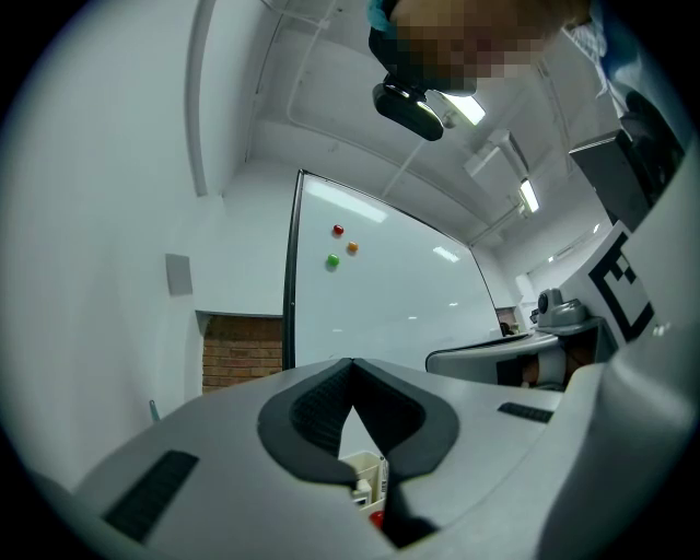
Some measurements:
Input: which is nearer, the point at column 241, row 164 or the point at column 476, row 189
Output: the point at column 241, row 164
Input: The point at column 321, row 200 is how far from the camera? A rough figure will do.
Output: Close to 45cm.
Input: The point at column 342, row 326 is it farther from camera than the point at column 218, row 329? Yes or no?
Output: no
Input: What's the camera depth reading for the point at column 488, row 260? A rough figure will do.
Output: Roughly 340cm from the viewpoint.
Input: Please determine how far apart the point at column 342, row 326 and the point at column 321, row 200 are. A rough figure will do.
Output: About 36cm.
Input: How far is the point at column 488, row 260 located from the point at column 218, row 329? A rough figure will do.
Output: Best guess: 499cm.
